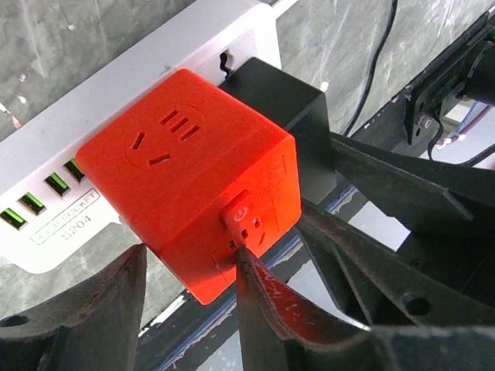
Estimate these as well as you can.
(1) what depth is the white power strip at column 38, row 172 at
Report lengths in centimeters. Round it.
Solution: 14 cm
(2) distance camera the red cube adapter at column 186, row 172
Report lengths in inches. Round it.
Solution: 5 in
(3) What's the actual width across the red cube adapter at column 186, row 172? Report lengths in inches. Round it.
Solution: 3 in
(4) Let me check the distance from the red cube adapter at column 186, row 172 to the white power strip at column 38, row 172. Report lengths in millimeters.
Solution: 62 mm
